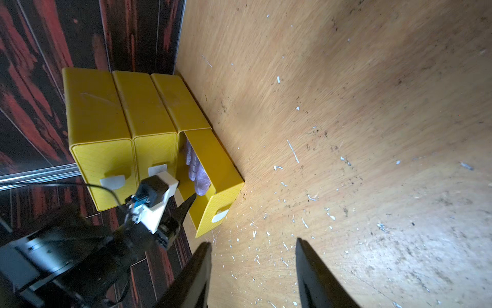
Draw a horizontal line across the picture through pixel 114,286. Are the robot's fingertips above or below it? In the picture, the robot's fingertips are above pixel 114,286.
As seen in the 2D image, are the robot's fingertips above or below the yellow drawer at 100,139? In the 2D image, the robot's fingertips are below the yellow drawer at 100,139.
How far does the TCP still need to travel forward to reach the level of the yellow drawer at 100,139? Around 17.9 cm to go.
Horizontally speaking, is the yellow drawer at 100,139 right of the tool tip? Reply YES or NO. NO
